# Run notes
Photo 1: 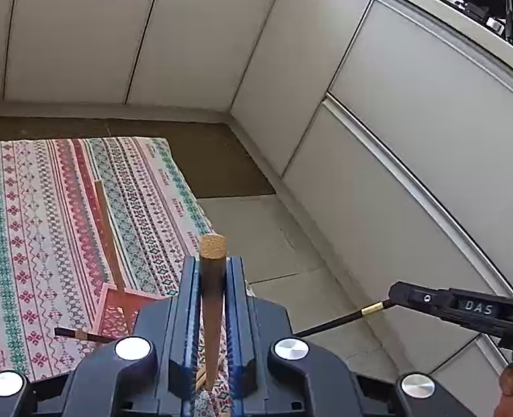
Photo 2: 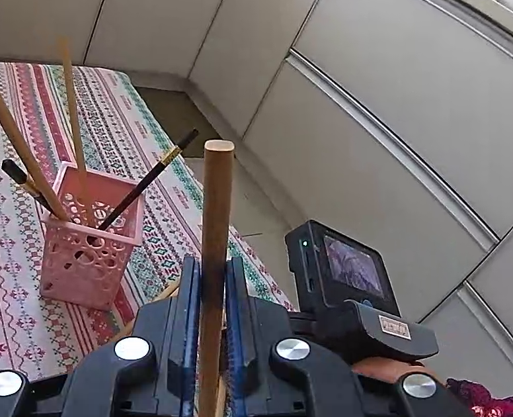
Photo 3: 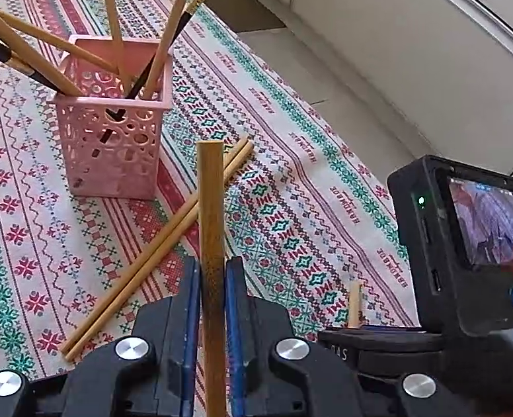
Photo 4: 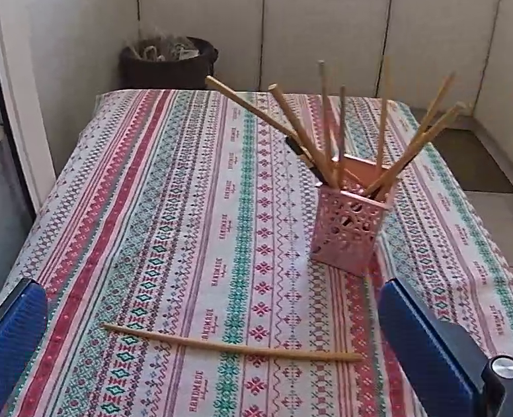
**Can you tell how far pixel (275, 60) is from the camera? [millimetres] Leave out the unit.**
1252

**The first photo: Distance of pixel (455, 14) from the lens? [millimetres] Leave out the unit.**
722

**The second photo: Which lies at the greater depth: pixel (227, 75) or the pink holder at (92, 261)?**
pixel (227, 75)

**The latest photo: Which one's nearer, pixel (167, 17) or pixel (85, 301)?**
pixel (85, 301)

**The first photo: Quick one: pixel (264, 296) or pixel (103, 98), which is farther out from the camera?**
pixel (103, 98)

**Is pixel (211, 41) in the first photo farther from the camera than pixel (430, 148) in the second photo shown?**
yes

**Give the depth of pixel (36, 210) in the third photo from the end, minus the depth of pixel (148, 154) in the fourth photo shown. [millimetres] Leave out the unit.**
-202

